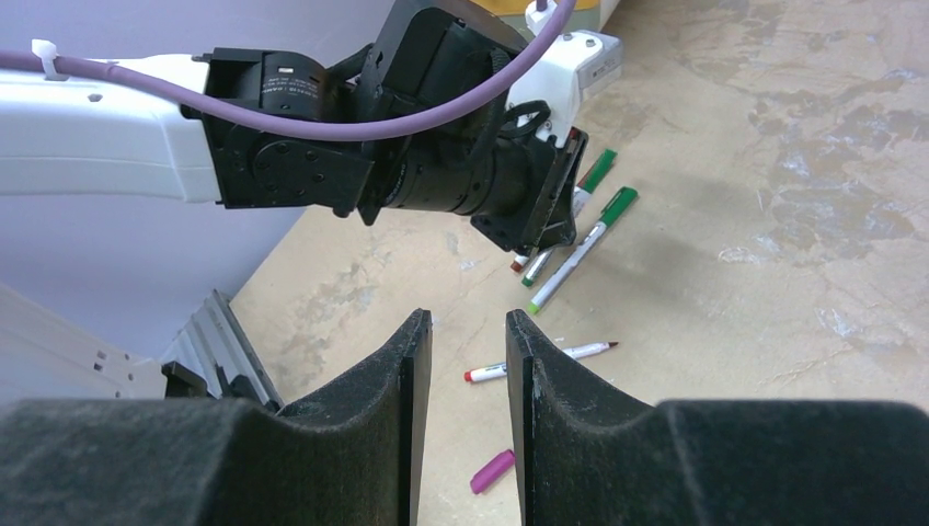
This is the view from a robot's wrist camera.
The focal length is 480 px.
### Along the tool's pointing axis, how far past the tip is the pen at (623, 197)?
Around 9.1 inches.

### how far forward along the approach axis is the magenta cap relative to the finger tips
Around 1.1 inches.

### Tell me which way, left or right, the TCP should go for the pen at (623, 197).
Right.

